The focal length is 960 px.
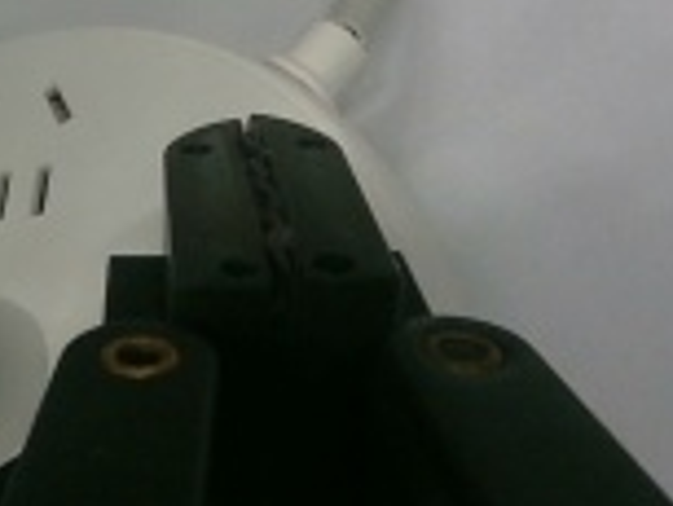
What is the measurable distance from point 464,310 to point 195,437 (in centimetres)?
7.7

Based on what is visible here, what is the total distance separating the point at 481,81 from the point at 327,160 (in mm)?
64

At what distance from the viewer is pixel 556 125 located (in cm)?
14.5

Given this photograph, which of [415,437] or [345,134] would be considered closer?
[415,437]

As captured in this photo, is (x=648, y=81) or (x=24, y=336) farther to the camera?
(x=648, y=81)

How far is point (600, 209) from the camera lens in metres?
0.138

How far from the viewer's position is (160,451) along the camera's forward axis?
0.202 ft

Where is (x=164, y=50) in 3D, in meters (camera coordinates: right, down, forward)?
(-0.024, -0.028, 0.130)

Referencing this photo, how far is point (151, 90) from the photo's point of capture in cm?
12.7

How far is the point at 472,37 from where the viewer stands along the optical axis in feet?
0.509

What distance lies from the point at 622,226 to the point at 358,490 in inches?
2.67

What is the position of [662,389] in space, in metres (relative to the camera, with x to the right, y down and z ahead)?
(0.038, 0.016, 0.126)

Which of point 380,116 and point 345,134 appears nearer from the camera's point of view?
point 345,134

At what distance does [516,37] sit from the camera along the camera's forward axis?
153 millimetres

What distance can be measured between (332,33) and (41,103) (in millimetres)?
42

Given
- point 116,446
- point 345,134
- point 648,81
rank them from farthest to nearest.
point 648,81, point 345,134, point 116,446

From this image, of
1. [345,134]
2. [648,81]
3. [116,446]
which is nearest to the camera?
[116,446]

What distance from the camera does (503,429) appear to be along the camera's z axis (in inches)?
2.67

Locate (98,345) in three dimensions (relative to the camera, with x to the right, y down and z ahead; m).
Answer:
(-0.018, 0.007, 0.071)

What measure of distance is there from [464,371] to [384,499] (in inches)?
0.51

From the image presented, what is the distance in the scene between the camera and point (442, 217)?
0.142 m

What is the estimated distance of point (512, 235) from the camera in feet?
0.456
